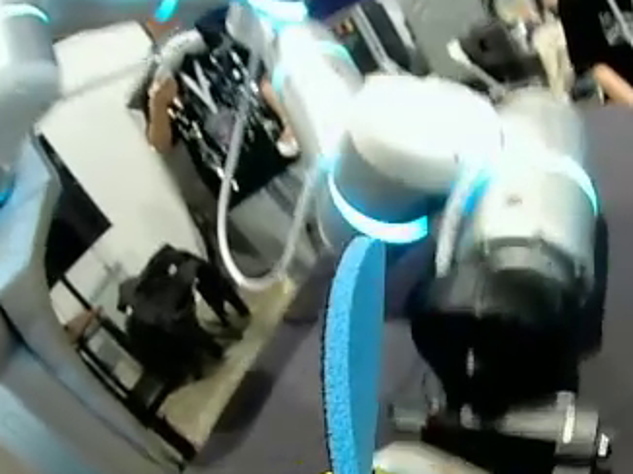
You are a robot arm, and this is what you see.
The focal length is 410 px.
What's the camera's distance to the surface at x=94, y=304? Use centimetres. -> Roughly 258.8 cm.
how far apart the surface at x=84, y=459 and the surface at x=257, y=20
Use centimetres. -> About 71.1 cm, straight-line.
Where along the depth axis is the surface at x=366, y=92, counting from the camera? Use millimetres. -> 307 mm from the camera.
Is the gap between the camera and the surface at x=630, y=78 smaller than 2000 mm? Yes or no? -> Yes.
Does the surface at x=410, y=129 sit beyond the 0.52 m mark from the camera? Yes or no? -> No.
